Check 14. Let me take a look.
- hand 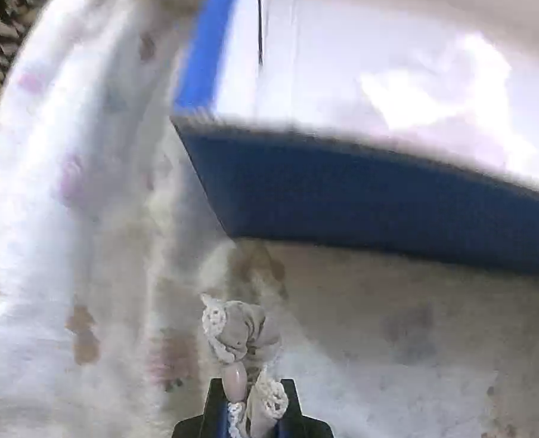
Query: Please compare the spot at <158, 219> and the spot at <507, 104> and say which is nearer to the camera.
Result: The nearer one is the spot at <158, 219>.
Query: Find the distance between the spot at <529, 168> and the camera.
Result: Somewhere near 20.2 centimeters.
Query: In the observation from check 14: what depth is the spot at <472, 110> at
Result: Its depth is about 21.2 centimeters.
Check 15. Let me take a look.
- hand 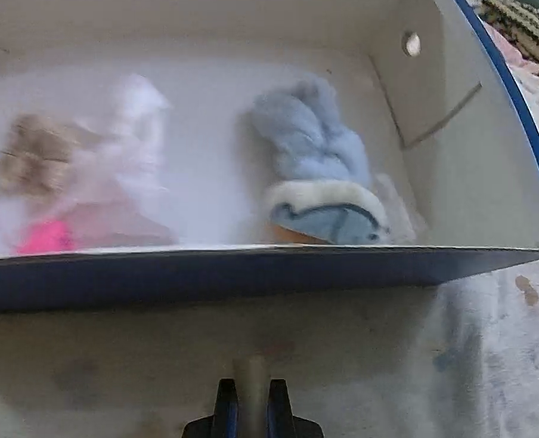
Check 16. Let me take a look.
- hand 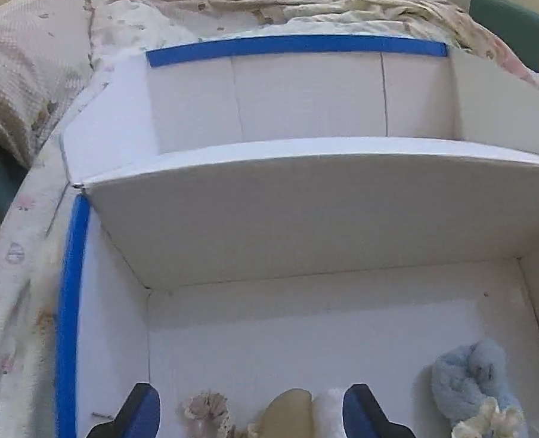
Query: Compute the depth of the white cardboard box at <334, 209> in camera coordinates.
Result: It's about 21.5 centimeters away.
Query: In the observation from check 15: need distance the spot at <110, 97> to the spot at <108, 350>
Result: That's roughly 17.4 centimeters.
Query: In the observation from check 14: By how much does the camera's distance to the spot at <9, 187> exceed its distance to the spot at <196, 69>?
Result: It's 7.9 centimeters deeper.
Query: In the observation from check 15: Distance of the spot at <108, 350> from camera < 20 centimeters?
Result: Yes.
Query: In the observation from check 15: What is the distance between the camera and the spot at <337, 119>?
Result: Estimated at 22.9 centimeters.
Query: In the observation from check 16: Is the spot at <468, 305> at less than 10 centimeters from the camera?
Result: No.
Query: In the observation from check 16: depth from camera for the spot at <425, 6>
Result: It's 83.6 centimeters away.
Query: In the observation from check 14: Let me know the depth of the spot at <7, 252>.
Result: About 13.2 centimeters from the camera.
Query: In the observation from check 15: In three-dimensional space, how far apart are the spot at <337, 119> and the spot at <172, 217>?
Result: It comes to 12.0 centimeters.
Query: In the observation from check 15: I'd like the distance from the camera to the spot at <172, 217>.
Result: 21.3 centimeters, roughly.
